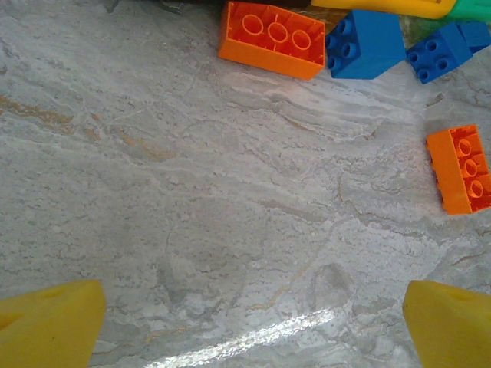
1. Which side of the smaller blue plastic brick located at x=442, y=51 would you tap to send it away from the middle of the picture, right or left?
left
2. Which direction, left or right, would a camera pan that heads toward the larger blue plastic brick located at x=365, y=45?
right
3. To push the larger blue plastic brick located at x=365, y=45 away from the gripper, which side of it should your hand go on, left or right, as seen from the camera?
left
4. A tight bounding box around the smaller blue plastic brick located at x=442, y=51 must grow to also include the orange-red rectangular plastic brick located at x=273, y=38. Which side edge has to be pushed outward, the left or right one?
left
